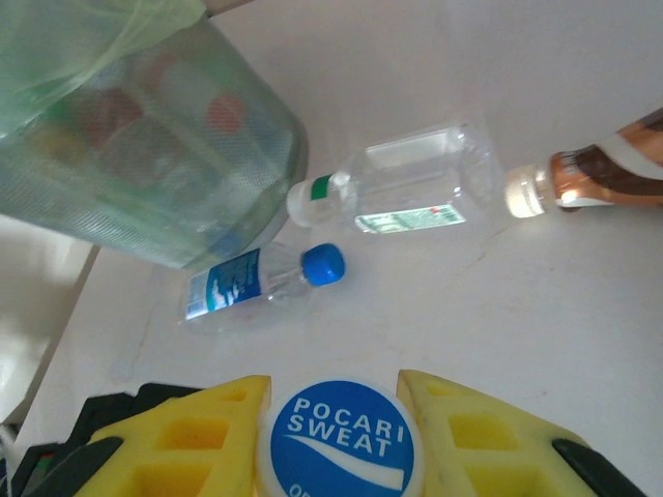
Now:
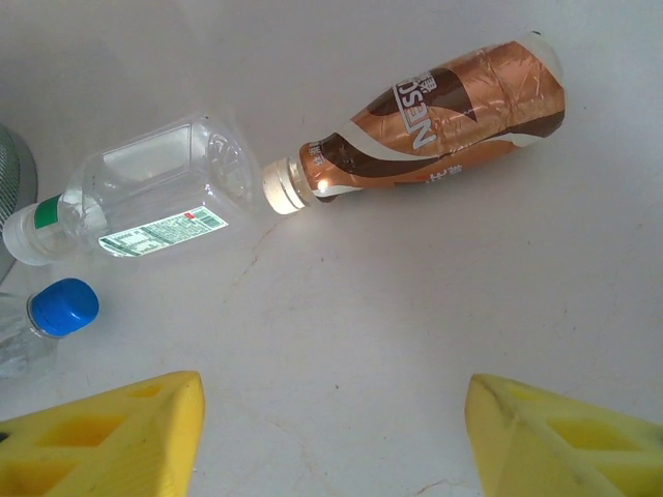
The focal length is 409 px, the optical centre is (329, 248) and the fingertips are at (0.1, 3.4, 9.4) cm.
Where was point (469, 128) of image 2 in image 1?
out of view
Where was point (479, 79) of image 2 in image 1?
out of view
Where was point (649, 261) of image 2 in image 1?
out of view
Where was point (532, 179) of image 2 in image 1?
out of view
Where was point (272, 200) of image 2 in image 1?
[511, 203]
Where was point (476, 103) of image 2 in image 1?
out of view
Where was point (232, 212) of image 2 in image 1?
[470, 211]
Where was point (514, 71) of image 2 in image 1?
out of view
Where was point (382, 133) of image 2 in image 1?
[656, 150]
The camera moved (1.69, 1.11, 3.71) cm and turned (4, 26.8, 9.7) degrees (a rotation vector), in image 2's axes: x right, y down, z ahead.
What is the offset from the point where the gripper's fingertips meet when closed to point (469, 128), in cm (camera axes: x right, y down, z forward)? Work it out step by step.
Match in image 1: out of view, so can't triangulate
Depth ≈ 20.0 cm
Right of the camera = (x - centre x) * depth / focal length = (469 - 329) * 20.0 / 409 = 6.8 cm
Down from the camera = (y - centre y) * depth / focal length = (128 - 248) * 20.0 / 409 = -5.9 cm
Offset = (right, down, depth) - fingertips = (6.8, -5.9, 20.0) - (0.1, 3.4, 9.4) = (6.7, -9.3, 10.6) cm
Between the fingers? no
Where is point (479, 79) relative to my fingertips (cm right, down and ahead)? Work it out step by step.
Match in image 1: out of view, so can't triangulate
Depth ≈ 19.4 cm
Right of the camera = (x - centre x) * depth / focal length = (479 - 329) * 19.4 / 409 = 7.1 cm
Down from the camera = (y - centre y) * depth / focal length = (79 - 248) * 19.4 / 409 = -8.0 cm
Offset = (right, down, depth) - fingertips = (7.1, -8.0, 19.4) - (0.1, 3.4, 9.4) = (7.0, -11.4, 10.0) cm
Between the fingers? no
